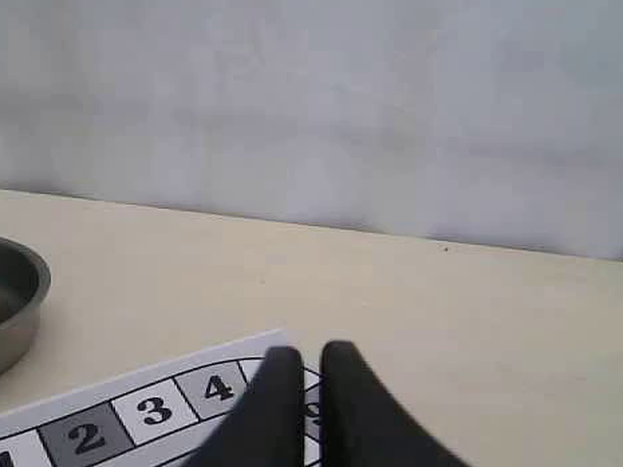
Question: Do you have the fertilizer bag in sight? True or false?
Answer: False

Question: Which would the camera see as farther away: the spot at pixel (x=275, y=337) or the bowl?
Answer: The spot at pixel (x=275, y=337)

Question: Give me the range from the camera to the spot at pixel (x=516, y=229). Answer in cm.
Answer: Approx. 72 centimetres

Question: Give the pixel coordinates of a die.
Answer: No die in view, so I can't say.

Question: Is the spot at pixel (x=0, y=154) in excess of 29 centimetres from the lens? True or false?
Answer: True

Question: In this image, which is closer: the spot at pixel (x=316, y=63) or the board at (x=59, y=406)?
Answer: The board at (x=59, y=406)

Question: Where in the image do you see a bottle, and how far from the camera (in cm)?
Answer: No bottle in view, so I can't say.

